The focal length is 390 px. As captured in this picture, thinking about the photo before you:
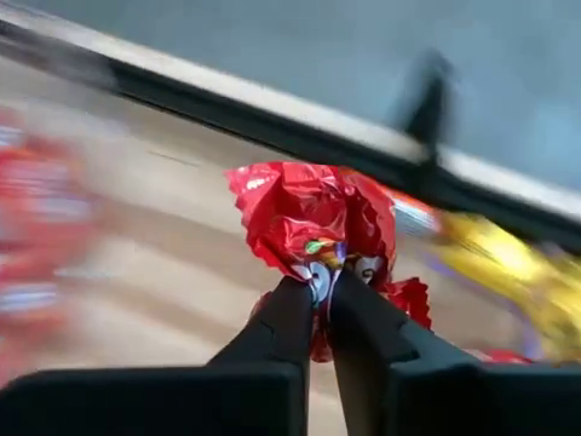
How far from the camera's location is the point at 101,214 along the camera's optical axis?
27.2cm

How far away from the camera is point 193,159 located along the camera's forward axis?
0.278 meters

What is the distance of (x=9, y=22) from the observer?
0.937ft

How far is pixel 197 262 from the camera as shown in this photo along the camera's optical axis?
264 millimetres

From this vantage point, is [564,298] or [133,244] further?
[133,244]

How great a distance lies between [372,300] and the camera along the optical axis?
83 millimetres

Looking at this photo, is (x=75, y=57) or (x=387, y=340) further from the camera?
(x=75, y=57)

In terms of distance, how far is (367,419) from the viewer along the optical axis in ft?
0.229

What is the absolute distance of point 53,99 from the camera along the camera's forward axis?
0.946 feet

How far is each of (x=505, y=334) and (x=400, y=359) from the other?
231 millimetres

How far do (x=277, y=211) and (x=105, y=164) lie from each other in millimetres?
220

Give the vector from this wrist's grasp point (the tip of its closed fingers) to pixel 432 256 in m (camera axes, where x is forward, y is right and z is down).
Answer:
(0.137, 0.079, 0.005)

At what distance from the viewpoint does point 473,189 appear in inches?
9.75

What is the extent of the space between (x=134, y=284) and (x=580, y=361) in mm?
278

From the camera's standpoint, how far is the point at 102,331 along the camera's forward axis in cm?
25.6

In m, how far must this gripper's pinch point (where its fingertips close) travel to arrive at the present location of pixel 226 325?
0.164

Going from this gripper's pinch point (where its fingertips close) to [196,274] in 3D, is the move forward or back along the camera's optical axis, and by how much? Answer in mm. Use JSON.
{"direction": "forward", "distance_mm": 153}

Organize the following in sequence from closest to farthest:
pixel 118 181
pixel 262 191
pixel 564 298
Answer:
pixel 262 191, pixel 564 298, pixel 118 181

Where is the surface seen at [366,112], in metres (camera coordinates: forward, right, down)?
(0.299, 0.057, -0.080)

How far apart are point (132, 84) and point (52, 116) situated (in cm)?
6.5

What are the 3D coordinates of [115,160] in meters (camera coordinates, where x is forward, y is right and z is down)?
(0.279, -0.125, -0.041)

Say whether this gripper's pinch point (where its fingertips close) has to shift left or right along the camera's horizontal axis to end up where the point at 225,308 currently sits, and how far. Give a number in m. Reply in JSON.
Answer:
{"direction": "left", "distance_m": 0.052}

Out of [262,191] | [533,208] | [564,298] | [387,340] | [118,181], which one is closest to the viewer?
[387,340]

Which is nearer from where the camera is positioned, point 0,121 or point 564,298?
point 564,298

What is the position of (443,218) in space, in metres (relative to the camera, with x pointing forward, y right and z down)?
(0.240, 0.093, 0.000)

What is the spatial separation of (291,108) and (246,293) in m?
0.129

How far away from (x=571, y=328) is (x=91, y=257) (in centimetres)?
30.5
